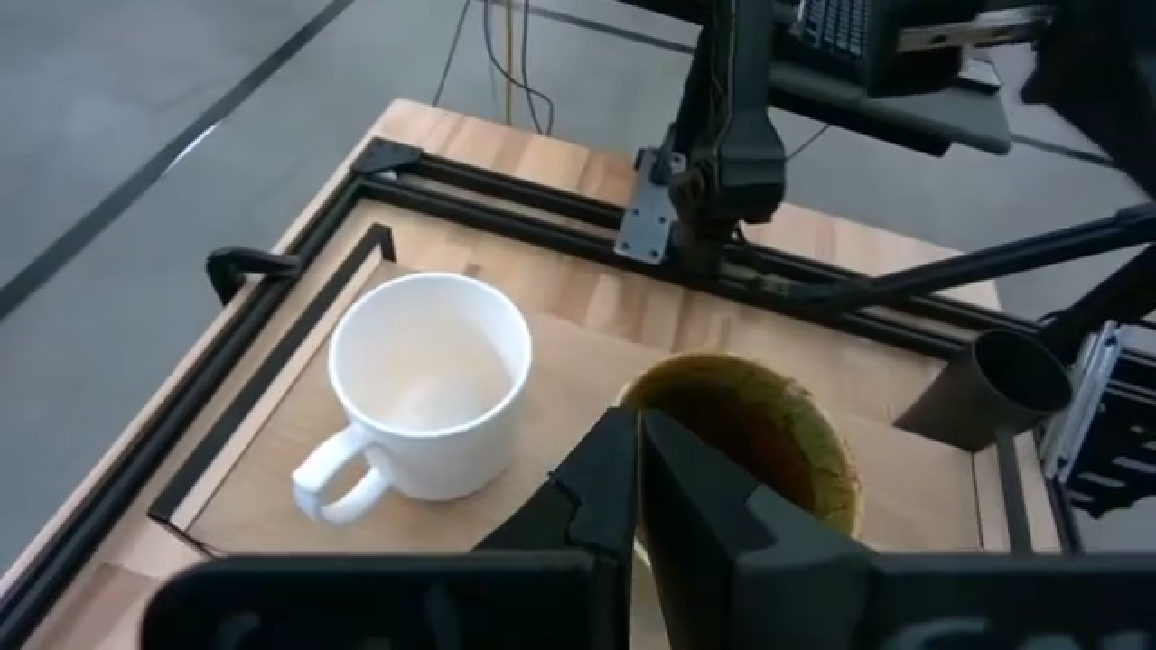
How wide is the white mug seen at (x=430, y=352) from the gripper's point of view (centimetres)? 8.1cm
Looking at this photo, what's the depth of the dark cup seen at (x=958, y=408) (centimetres)? 46.3cm
Depth of the white mug seen at (x=430, y=352) from the viewer (centimetres)? 25.9cm
